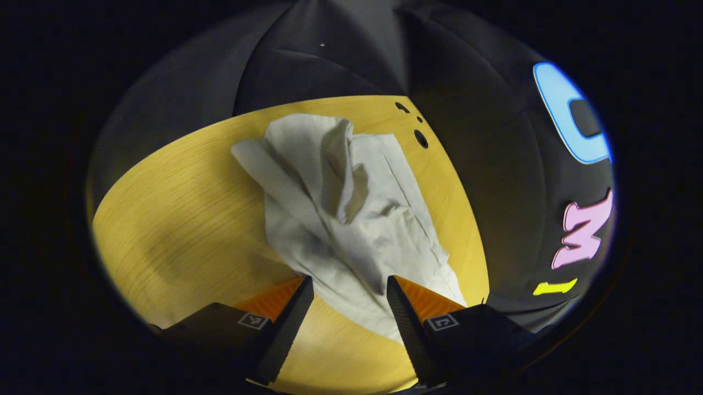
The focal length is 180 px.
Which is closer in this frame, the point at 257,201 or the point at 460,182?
the point at 257,201

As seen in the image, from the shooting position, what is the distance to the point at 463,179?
1.491 ft

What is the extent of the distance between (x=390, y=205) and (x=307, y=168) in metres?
0.112

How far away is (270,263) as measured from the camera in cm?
11.3

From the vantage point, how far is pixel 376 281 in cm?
15.5

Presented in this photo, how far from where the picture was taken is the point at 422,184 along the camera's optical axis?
0.282 metres

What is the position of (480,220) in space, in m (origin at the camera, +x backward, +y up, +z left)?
(-0.484, -0.078, -0.447)

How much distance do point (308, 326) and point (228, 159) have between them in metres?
0.171

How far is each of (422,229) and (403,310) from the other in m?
0.173

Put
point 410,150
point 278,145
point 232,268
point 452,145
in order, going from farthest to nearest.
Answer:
point 452,145, point 410,150, point 278,145, point 232,268

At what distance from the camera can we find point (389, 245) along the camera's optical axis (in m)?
0.186

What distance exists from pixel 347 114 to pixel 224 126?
0.512ft

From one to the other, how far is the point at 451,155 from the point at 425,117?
0.479 feet

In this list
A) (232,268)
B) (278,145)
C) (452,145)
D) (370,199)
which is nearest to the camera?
(232,268)

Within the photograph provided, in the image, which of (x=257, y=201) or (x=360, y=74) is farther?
(x=360, y=74)

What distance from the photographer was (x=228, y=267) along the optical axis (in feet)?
0.300

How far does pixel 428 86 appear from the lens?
336 mm

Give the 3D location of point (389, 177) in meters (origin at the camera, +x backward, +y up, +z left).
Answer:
(-0.221, 0.034, -0.050)

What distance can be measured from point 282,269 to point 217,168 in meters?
0.100

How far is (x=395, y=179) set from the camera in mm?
229

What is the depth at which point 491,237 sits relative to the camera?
1.554ft

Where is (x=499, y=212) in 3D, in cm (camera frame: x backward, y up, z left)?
(-40.4, -4.2, -46.7)

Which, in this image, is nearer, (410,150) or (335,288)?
(335,288)
